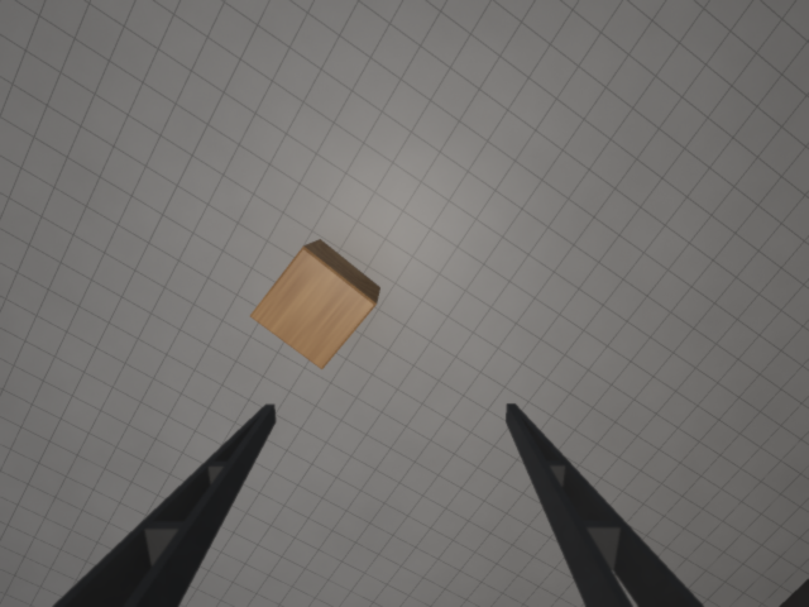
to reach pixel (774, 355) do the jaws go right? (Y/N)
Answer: Y
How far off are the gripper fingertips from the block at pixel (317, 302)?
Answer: 9.7 centimeters, roughly.
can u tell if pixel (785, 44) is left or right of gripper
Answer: Right, no doubt.
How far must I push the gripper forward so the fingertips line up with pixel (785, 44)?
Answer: 13.8 centimeters.
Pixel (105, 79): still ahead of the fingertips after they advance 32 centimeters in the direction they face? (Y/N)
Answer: N
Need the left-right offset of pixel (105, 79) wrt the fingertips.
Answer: Estimate: 15.7 centimeters to the left.
